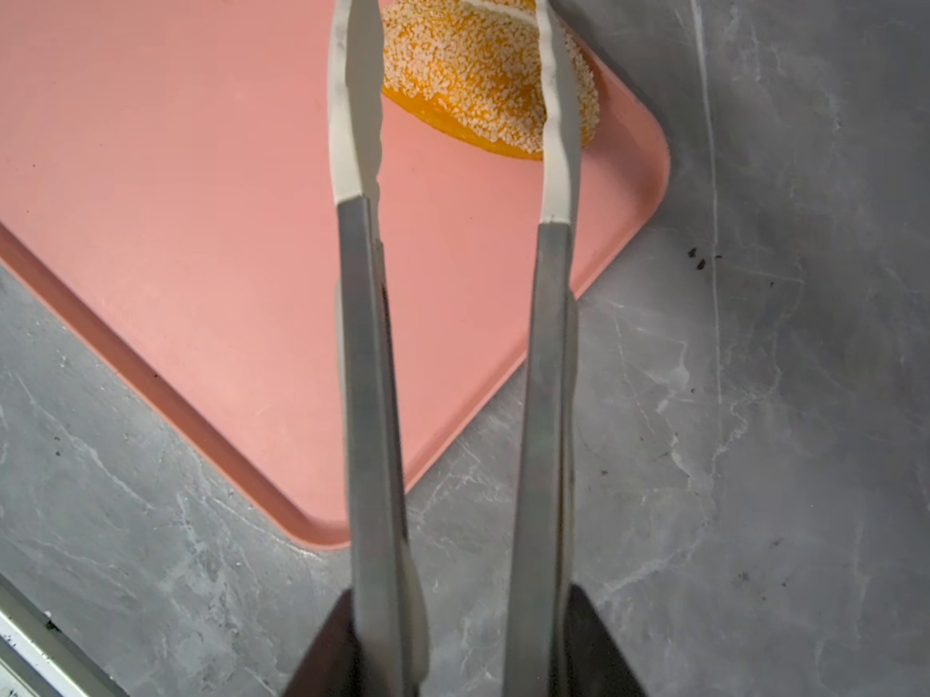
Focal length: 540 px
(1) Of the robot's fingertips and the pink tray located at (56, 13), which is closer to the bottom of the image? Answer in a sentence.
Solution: The robot's fingertips are closer to the bottom edge than the pink tray located at (56, 13).
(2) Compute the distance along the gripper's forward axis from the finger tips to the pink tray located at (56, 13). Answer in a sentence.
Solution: Looking down the gripper's axis, the fingertips are behind the pink tray located at (56, 13) by 245 mm.
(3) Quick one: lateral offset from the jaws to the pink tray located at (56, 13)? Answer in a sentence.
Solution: Laterally, the pink tray located at (56, 13) lies away from the gripper tips by 200 mm to the left.
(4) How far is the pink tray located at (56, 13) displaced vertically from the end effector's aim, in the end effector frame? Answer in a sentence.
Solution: To bring the jaws onto the pink tray located at (56, 13) vertically in the wrist view, the gripper should travel 89 mm up.
